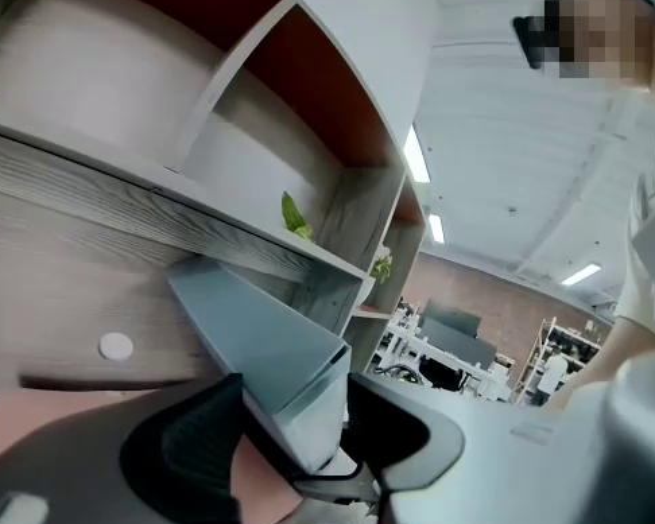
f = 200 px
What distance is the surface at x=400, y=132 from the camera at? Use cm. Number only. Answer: 60.4
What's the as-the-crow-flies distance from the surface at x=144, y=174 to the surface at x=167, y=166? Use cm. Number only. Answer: 1.5
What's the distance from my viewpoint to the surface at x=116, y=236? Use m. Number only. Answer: 0.159
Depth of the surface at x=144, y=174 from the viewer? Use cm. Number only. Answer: 8.9
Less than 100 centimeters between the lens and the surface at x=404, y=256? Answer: yes
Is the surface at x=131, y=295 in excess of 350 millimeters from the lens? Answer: no
